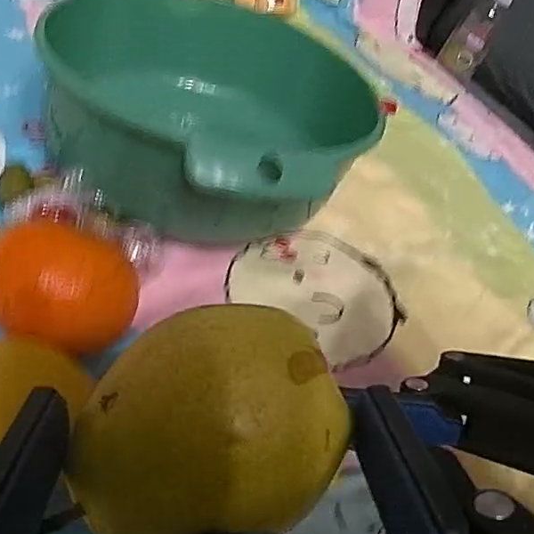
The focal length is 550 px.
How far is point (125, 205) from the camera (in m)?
0.259
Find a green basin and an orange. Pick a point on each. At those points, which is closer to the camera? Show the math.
Green basin: at (143, 184), depth: about 24.6 cm
Orange: at (60, 287), depth: about 19.5 cm
Depths: 19.5 < 24.6
Answer: orange
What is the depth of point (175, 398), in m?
0.106
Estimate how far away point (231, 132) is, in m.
0.381
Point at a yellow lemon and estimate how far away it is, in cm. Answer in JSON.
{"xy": [3, 397], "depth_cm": 16.0}
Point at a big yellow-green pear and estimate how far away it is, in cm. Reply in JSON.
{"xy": [206, 388], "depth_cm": 10.5}
